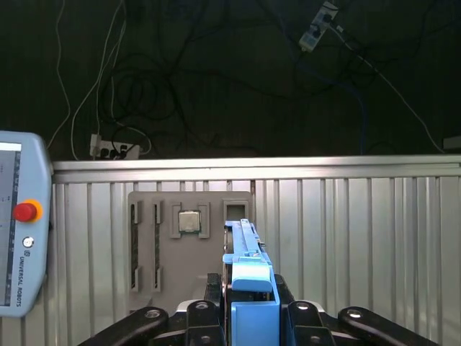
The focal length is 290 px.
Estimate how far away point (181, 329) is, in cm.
10.3
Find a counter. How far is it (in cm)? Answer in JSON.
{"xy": [360, 246], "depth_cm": 48.3}
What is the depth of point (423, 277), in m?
0.483
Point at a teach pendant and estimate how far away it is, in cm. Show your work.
Location: (21, 224)
Endpoints: (25, 132), (25, 314)
Size in pixels = 314 - 132 = 182 px
True size ≈ 28.9 cm
Depth = focal length * true size / size in pixels = 290 * 28.9 / 182 = 46.0 cm
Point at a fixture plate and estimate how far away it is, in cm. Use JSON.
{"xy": [145, 246], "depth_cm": 47.0}
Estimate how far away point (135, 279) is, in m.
0.456
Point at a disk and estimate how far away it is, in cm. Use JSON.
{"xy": [244, 249], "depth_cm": 16.9}
